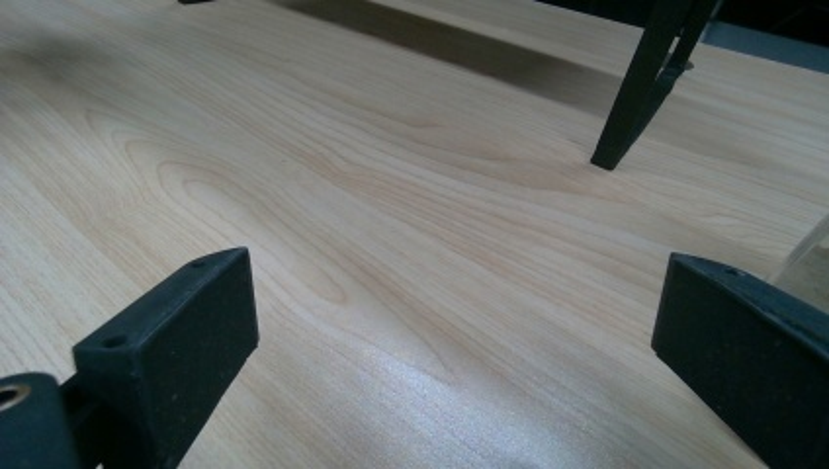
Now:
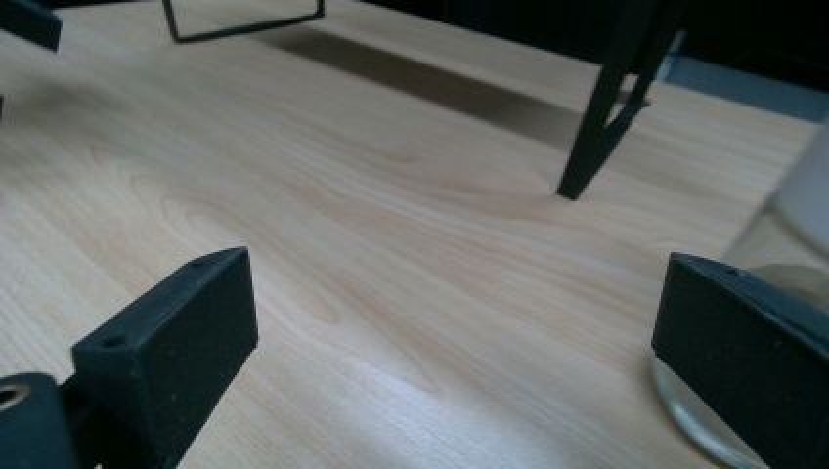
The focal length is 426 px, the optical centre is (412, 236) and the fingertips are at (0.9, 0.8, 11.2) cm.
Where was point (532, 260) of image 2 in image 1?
[563, 239]
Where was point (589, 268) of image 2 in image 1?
[628, 248]
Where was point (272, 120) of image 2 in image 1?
[278, 83]
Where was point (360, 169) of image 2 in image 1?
[374, 135]
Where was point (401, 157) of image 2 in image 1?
[419, 122]
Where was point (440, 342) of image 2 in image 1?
[460, 330]
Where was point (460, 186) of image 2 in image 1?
[483, 155]
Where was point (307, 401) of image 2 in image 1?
[308, 395]
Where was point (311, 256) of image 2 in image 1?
[318, 229]
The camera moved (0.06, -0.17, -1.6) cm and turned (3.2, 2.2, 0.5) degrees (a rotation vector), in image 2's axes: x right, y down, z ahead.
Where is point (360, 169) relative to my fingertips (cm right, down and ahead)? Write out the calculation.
In image 1: (374, 135)
Lens distortion: small
Corrected for the turn = (374, 135) rotated by (-3.2, -2.2, -0.5) degrees = (357, 160)
Parallax in y = 160 - 169 = -9 px, too small to triangulate
Depth by eye ≈ 19.6 cm
Right of the camera = (x - centre x) · depth / focal length = (360 - 412) · 19.6 / 426 = -2.4 cm
Down from the camera = (y - centre y) · depth / focal length = (169 - 236) · 19.6 / 426 = -3.1 cm
Offset = (right, down, depth) - fingertips = (-2.4, -3.1, 19.6) - (0.9, 0.8, 11.2) = (-3.3, -3.9, 8.4) cm
Would closing now pinch that exact spot? no
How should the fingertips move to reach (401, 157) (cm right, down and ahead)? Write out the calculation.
In image 1: (419, 122)
Lens distortion: small
Corrected for the turn = (419, 122) rotated by (-3.2, -2.2, -0.5) degrees = (402, 147)
Parallax in y = 147 - 157 = -10 px
Pixels from centre = 147 - 236 = -89 px
Depth = (focal length · move down - pixels from centre · move ahead) / parallax = (426 · (-0.17) - (-89) · (-1.6)) / (-10) = (-72.42 - 142.4) / (-10) = -214.82 / (-10) = 21.5 cm
Right of the camera = (x - centre x) · depth / focal length = (401 - 412) · 21.5 / 426 = -0.6 cm
Down from the camera = (y - centre y) · depth / focal length = (157 - 236) · 21.5 / 426 = -4.0 cm
Offset = (right, down, depth) - fingertips = (-0.6, -4.0, 21.5) - (0.9, 0.8, 11.2) = (-1.5, -4.8, 10.3) cm
Would closing now pinch that exact spot? no
